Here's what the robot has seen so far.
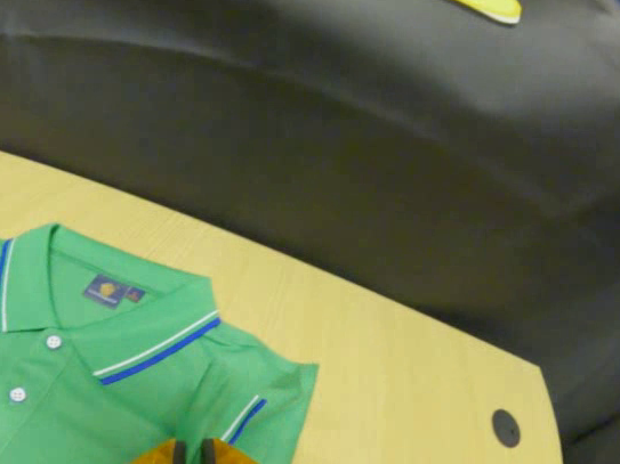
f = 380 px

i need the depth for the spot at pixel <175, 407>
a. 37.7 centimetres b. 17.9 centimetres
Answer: b. 17.9 centimetres
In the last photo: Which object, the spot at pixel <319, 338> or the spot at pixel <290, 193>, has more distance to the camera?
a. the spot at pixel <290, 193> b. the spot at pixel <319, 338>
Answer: a. the spot at pixel <290, 193>
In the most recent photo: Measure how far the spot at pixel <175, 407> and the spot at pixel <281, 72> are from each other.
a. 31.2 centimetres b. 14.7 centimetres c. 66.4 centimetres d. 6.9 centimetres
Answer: a. 31.2 centimetres
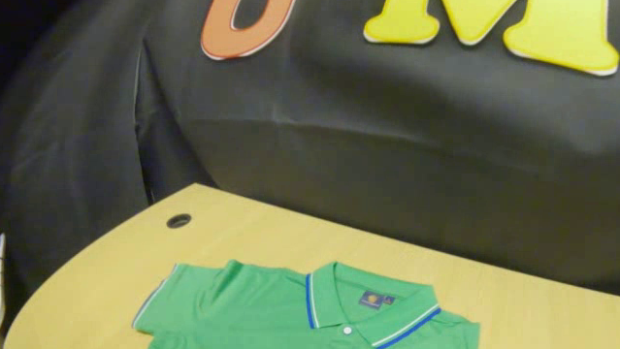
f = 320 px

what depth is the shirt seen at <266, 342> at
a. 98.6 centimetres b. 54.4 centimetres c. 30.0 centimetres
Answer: c. 30.0 centimetres
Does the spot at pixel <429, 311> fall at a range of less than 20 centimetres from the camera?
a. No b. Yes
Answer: a. No
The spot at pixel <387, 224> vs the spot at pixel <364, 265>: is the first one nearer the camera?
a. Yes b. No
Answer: b. No
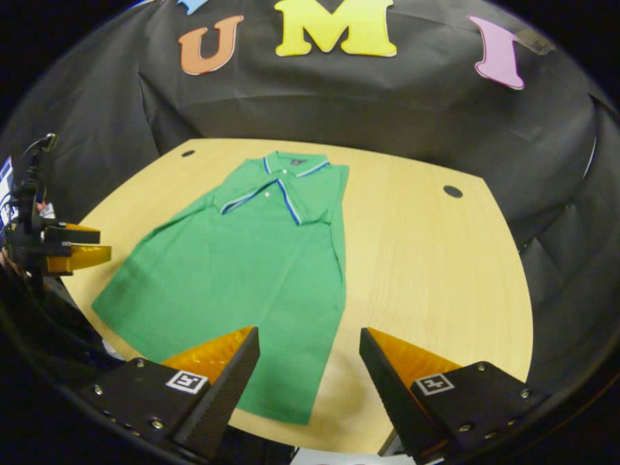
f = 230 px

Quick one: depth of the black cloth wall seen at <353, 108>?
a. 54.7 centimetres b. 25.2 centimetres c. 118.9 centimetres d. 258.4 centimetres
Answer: a. 54.7 centimetres
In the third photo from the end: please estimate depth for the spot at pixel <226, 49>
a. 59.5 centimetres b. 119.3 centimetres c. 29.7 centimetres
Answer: c. 29.7 centimetres
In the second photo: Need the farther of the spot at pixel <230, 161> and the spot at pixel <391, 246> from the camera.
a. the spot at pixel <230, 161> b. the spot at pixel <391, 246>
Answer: a. the spot at pixel <230, 161>
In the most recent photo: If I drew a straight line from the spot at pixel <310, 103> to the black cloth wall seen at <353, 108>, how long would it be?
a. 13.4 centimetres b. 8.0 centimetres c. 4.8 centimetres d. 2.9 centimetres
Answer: a. 13.4 centimetres
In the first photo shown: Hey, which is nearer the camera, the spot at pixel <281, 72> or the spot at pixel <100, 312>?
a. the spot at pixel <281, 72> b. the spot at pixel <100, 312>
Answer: b. the spot at pixel <100, 312>
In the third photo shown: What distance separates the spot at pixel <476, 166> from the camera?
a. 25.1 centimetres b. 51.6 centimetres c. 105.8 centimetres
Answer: b. 51.6 centimetres
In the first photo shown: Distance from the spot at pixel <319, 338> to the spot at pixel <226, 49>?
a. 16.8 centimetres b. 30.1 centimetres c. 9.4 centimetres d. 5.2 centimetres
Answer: b. 30.1 centimetres
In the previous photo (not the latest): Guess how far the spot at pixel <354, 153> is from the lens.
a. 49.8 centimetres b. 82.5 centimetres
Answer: a. 49.8 centimetres
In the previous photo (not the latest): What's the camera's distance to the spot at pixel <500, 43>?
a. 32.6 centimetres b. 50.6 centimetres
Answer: a. 32.6 centimetres
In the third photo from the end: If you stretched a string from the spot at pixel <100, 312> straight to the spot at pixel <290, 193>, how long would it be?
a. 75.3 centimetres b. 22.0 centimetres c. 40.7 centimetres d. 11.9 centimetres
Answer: b. 22.0 centimetres
